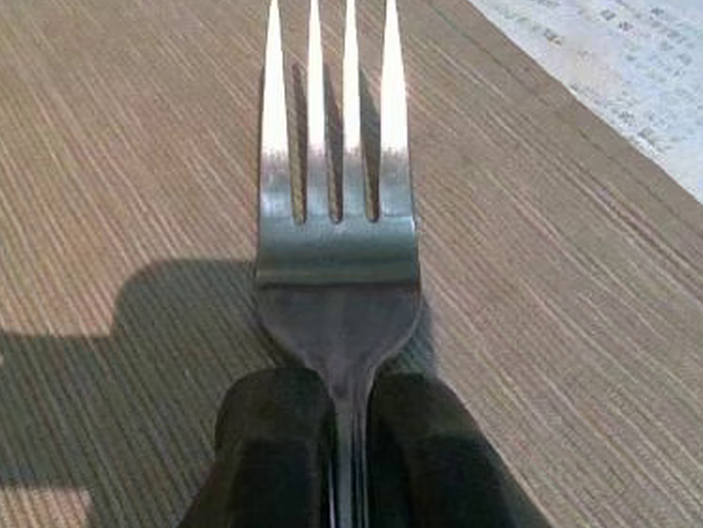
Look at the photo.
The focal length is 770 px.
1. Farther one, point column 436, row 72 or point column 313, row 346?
Point column 436, row 72, by depth.
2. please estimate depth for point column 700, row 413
I'd say 11.6 cm.
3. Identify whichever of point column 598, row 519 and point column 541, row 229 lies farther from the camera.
Point column 541, row 229.
